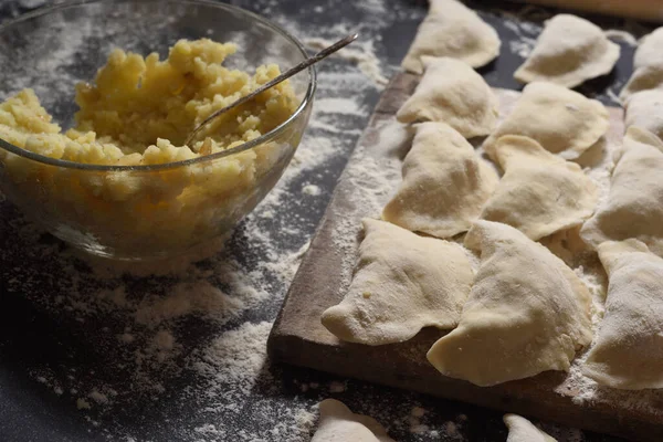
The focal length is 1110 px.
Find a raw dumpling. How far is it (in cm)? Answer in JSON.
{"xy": [514, 312], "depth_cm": 53.8}
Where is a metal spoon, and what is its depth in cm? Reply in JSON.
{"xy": [275, 81], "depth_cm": 60.1}
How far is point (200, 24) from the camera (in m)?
0.734
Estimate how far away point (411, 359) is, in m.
0.543
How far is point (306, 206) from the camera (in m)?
0.667
